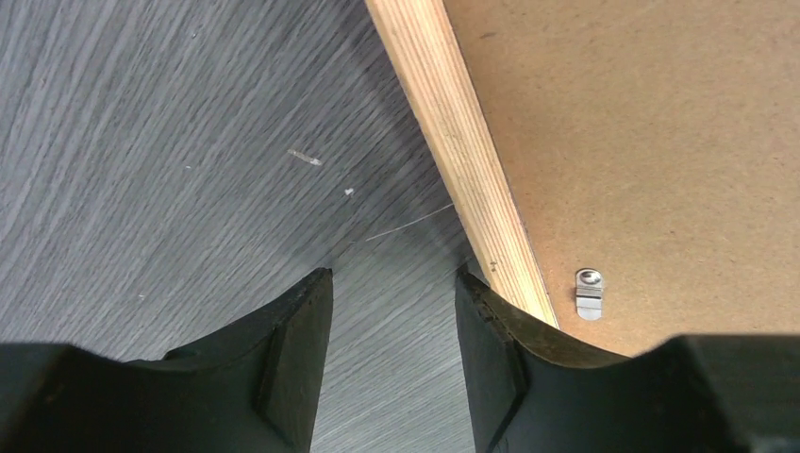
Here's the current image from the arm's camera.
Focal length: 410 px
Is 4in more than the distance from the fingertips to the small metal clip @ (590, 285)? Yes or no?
yes
